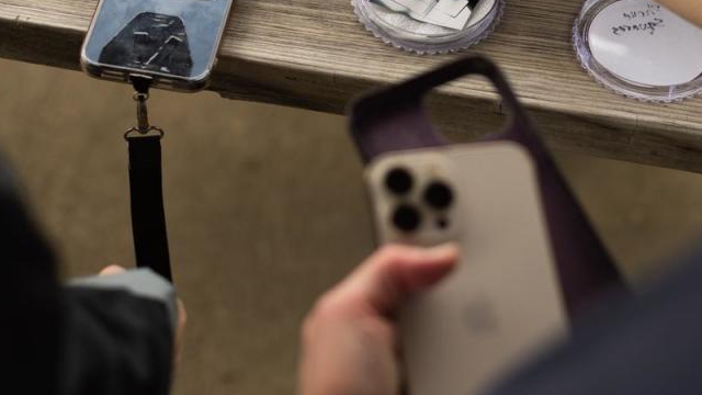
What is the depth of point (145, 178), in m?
0.762
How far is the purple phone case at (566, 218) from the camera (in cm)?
60.1
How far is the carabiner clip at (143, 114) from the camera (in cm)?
75.2
